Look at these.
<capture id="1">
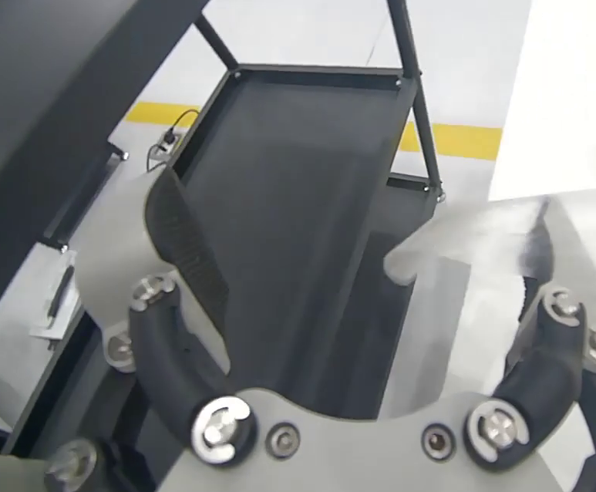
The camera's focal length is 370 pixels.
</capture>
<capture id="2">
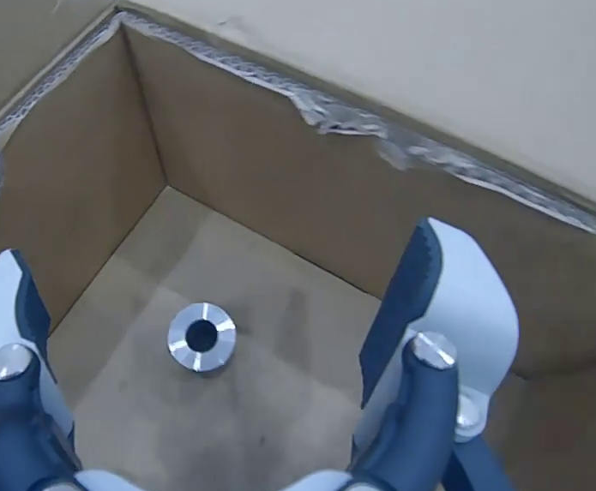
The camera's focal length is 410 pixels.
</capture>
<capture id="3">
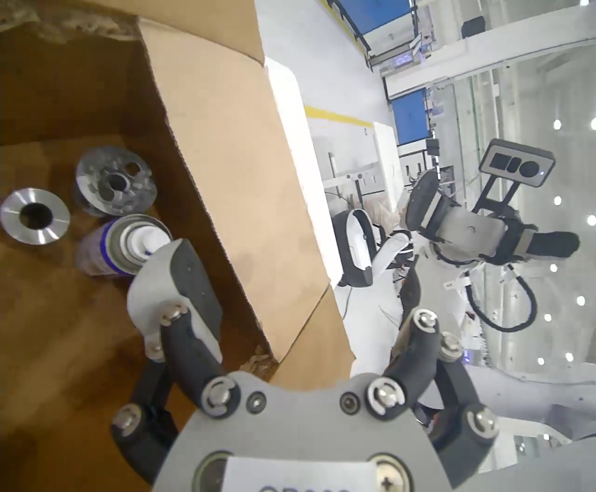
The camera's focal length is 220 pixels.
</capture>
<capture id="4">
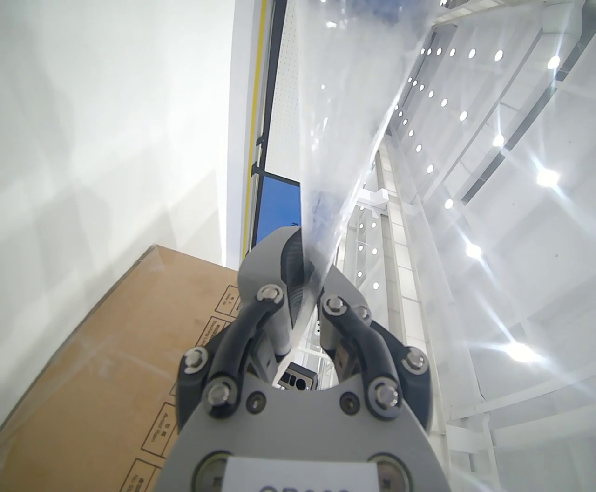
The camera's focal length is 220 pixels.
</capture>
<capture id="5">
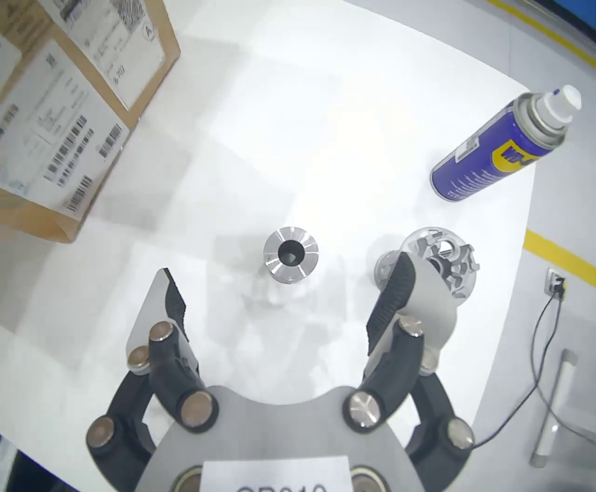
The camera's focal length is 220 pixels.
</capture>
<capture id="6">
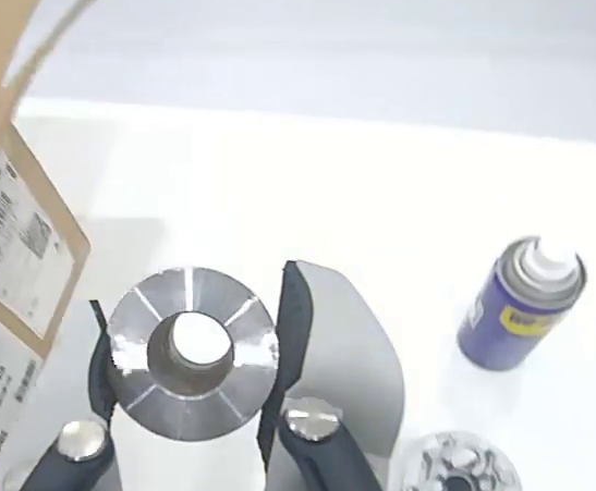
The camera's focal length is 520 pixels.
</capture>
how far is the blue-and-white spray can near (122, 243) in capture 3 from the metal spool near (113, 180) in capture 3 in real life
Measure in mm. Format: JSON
{"answer_mm": 75}
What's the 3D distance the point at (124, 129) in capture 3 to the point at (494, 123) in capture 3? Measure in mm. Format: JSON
{"answer_mm": 7374}
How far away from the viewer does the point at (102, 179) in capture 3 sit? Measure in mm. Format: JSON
{"answer_mm": 167}
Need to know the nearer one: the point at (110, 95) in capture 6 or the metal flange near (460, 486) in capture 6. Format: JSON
{"answer": "metal flange near (460, 486) in capture 6"}
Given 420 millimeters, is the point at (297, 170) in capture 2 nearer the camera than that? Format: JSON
{"answer": true}
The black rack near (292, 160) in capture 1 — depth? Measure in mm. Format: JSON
{"answer_mm": 572}
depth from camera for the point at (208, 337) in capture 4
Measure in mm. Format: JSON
{"answer_mm": 202}
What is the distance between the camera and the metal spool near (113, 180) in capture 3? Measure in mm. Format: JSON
{"answer_mm": 175}
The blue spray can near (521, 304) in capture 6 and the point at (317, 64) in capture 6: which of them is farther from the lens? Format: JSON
{"answer": "point at (317, 64) in capture 6"}
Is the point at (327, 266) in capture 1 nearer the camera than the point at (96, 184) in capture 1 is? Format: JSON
{"answer": true}
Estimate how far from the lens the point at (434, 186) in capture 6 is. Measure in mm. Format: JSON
{"answer_mm": 441}
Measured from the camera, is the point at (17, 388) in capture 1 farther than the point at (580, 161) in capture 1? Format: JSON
{"answer": true}
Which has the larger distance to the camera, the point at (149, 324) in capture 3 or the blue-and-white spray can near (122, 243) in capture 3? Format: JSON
{"answer": "blue-and-white spray can near (122, 243) in capture 3"}
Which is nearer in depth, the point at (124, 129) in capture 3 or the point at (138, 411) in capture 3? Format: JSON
{"answer": "point at (138, 411) in capture 3"}
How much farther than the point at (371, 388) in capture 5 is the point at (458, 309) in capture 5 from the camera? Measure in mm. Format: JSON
{"answer_mm": 136}
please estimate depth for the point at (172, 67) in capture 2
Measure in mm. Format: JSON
{"answer_mm": 196}
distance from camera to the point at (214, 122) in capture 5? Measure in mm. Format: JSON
{"answer_mm": 225}
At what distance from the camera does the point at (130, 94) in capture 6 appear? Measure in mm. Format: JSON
{"answer_mm": 1501}
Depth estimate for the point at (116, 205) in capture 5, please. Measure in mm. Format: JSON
{"answer_mm": 209}
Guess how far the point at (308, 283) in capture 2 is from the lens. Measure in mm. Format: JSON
{"answer_mm": 302}
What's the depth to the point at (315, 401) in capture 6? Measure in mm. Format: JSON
{"answer_mm": 88}
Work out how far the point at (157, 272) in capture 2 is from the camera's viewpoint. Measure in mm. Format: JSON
{"answer_mm": 290}
